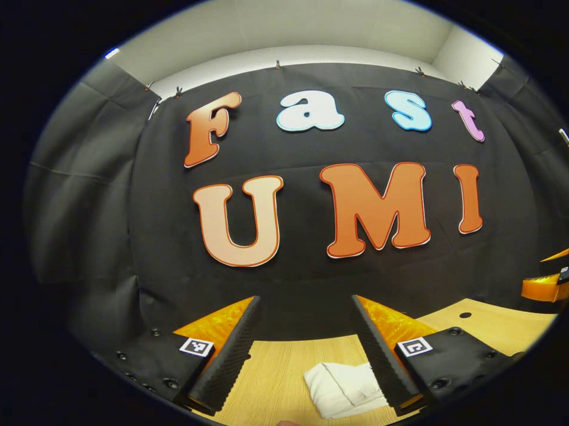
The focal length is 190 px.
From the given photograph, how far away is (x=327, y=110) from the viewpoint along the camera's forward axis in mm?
563

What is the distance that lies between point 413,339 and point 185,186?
2.329 feet

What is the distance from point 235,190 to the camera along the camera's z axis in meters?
0.57

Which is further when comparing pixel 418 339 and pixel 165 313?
pixel 165 313

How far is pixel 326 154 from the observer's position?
54.8 centimetres

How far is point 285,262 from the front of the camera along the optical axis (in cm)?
54.7

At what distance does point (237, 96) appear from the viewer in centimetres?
59.3

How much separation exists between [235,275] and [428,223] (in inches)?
26.52

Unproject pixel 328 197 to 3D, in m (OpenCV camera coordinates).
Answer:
(0.126, -0.051, 0.540)

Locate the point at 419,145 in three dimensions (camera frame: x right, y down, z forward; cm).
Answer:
(47.2, -28.1, 51.2)

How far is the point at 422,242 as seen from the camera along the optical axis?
0.50 meters

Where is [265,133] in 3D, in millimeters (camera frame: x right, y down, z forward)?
(-68, -300, 579)

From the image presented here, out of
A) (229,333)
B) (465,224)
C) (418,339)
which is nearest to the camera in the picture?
(418,339)

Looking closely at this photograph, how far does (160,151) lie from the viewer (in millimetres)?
612

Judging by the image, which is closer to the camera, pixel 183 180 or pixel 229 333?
pixel 229 333

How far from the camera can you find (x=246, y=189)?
56.5cm

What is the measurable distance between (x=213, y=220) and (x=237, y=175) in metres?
0.18

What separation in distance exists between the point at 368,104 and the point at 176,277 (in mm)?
1013

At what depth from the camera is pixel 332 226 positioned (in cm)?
53.6

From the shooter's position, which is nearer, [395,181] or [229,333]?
[229,333]

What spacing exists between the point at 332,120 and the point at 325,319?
76.5 cm

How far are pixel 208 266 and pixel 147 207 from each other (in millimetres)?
351

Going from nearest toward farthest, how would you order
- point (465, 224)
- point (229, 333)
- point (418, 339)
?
point (418, 339) < point (229, 333) < point (465, 224)
